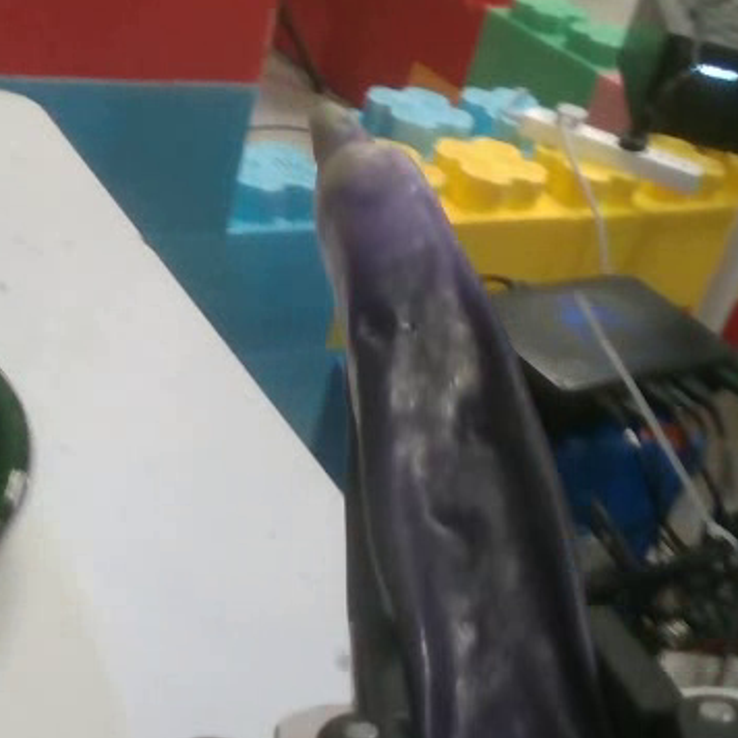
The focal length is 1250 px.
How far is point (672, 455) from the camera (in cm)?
99.3
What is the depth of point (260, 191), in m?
1.242
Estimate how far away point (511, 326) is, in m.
1.012
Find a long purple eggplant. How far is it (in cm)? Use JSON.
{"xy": [463, 498], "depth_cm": 17.3}
